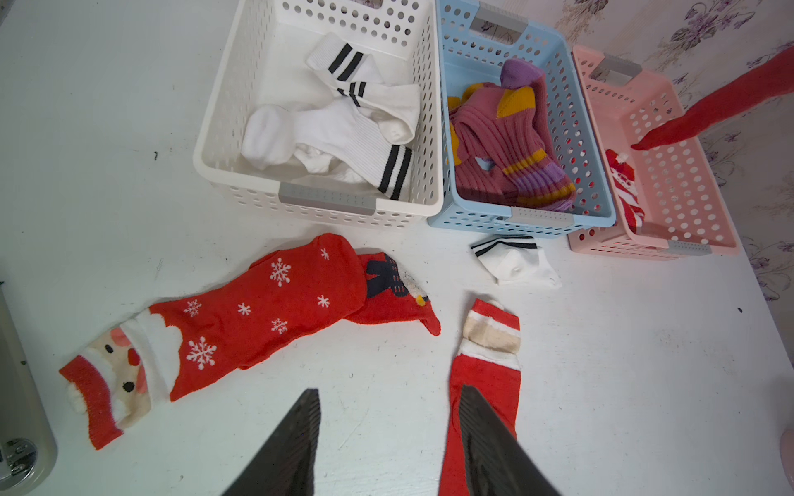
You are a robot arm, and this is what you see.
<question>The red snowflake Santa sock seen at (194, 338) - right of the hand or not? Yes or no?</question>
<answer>no</answer>
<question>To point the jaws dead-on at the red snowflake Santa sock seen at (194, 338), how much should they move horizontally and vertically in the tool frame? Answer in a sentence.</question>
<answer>To line the gripper up with the red snowflake Santa sock seen at (194, 338) in its own frame, it should move 16.7 centimetres to the left and 8.5 centimetres down.</answer>
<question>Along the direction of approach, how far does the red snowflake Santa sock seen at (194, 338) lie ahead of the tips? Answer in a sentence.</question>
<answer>Along the gripper's pointing direction, the red snowflake Santa sock seen at (194, 338) lies ahead of the fingertips by 11.5 centimetres.</answer>
